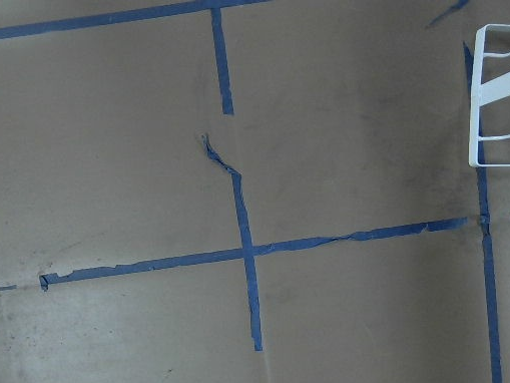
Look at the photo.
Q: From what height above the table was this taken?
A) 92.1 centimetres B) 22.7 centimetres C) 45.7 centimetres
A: C
